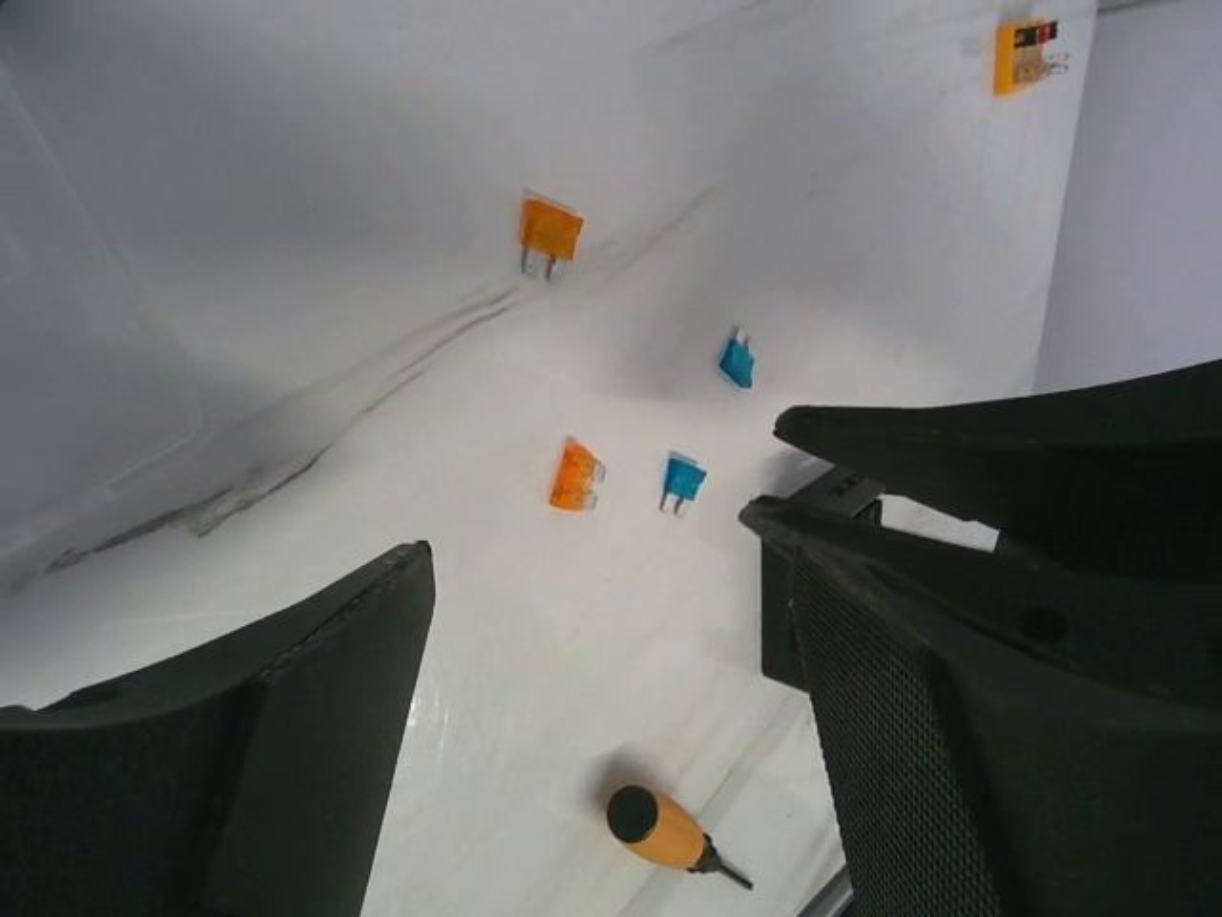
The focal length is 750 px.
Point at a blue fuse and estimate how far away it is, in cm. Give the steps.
Location: (684, 476)
Edges: (668, 511), (690, 460)
Size in the image = sqrt((690 - 668)^2 + (511 - 460)^2) = 56 px
Real size: about 2.0 cm
Depth = focal length * real size / size in the image = 750 * 2.0 / 56 = 26.8 cm
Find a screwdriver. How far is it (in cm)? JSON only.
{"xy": [646, 820], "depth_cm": 25.1}
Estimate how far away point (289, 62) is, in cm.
14.5
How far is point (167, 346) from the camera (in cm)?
13.7
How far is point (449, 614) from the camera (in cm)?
19.9
